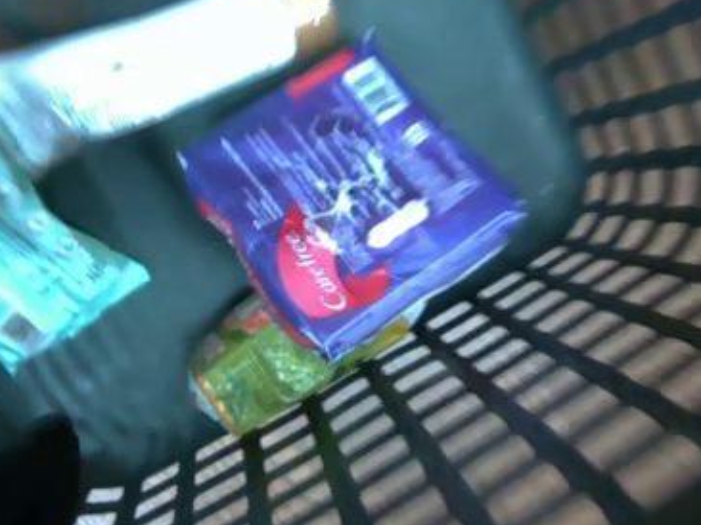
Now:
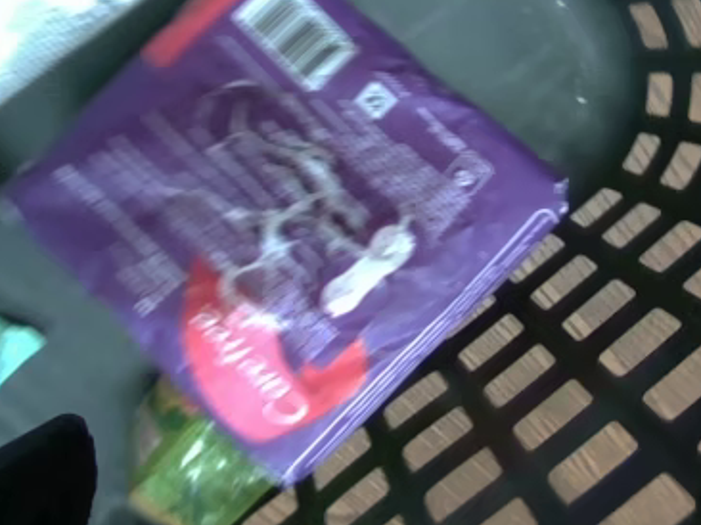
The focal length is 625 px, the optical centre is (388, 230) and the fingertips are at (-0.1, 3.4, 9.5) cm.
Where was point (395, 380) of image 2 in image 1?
[403, 298]
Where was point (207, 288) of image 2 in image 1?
[297, 222]
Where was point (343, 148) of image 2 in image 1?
[393, 157]
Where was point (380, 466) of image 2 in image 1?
[374, 394]
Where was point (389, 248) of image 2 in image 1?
[413, 212]
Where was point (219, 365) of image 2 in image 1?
[297, 265]
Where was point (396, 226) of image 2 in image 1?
[419, 201]
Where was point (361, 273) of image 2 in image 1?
[393, 223]
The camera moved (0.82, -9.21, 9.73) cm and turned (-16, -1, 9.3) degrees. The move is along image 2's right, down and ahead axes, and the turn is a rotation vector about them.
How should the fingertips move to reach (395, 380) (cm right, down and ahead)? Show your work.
Match in image 1: (403, 298)
Lens distortion: small
Corrected for the turn = (403, 298) rotated by (16, 1, -9.3) degrees = (411, 119)
Parallax in y = 119 - 380 = -261 px
Pixels from centre = 119 - 230 = -111 px
Depth = (focal length * move down - pixels from centre * move ahead) / parallax = (625 * (-9.21) - (-111) * 9.73) / (-261) = (-5756.25 - (-1080.03)) / (-261) = -4676.22 / (-261) = 17.9 cm
Right of the camera = (x - centre x) * depth / focal length = (395 - 388) * 17.9 / 625 = 0.2 cm
Down from the camera = (y - centre y) * depth / focal length = (380 - 230) * 17.9 / 625 = 4.3 cm
Offset = (right, down, depth) - fingertips = (0.2, 4.3, 17.9) - (-0.1, 3.4, 9.5) = (0.3, 0.9, 8.4) cm
Between the fingers? no
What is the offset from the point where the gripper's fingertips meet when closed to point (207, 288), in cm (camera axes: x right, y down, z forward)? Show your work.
Match in image 1: (297, 222)
Lens distortion: small
Corrected for the turn = (297, 222) rotated by (16, 1, -9.3) degrees = (290, 58)
Parallax in y = 58 - 288 = -230 px
Pixels from centre = 58 - 230 = -172 px
Depth = (focal length * move down - pixels from centre * move ahead) / parallax = (625 * (-9.21) - (-172) * 9.73) / (-230) = (-5756.25 - (-1673.56)) / (-230) = -4082.69 / (-230) = 17.8 cm
Right of the camera = (x - centre x) * depth / focal length = (207 - 388) * 17.8 / 625 = -5.2 cm
Down from the camera = (y - centre y) * depth / focal length = (288 - 230) * 17.8 / 625 = 1.7 cm
Offset = (right, down, depth) - fingertips = (-5.2, 1.7, 17.8) - (-0.1, 3.4, 9.5) = (-5.1, -1.7, 8.3) cm
Between the fingers? no
